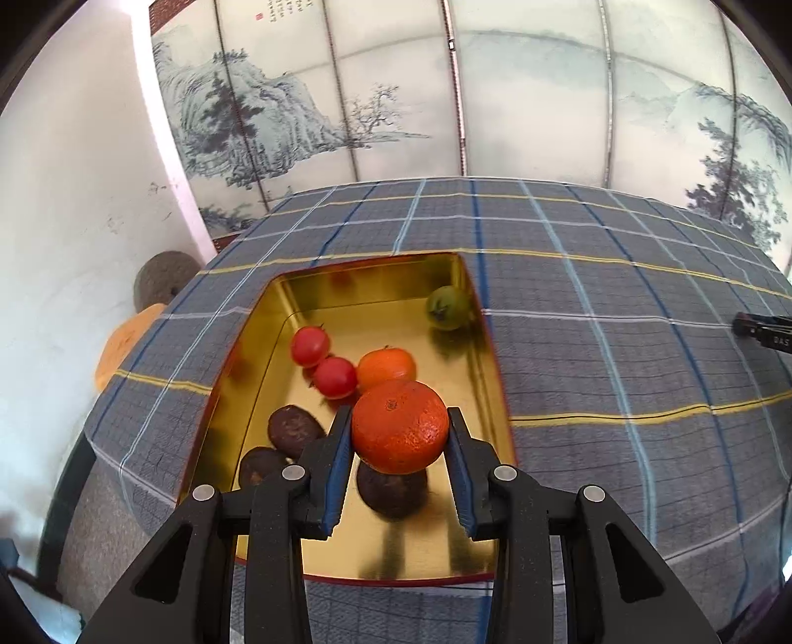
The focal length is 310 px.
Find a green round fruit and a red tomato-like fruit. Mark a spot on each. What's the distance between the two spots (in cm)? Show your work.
Green round fruit: at (449, 302), depth ≈ 23.3 cm
Red tomato-like fruit: at (309, 343), depth ≈ 22.8 cm
Difference across the image ≈ 11.2 cm
Depth difference = 23.3 - 22.8 = 0.5 cm
Total distance = √(difference across the image² + depth difference²) = √(11.2² + 0.5²) = 11.2 cm
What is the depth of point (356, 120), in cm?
94.6
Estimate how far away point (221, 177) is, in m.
1.203
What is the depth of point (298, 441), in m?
0.172
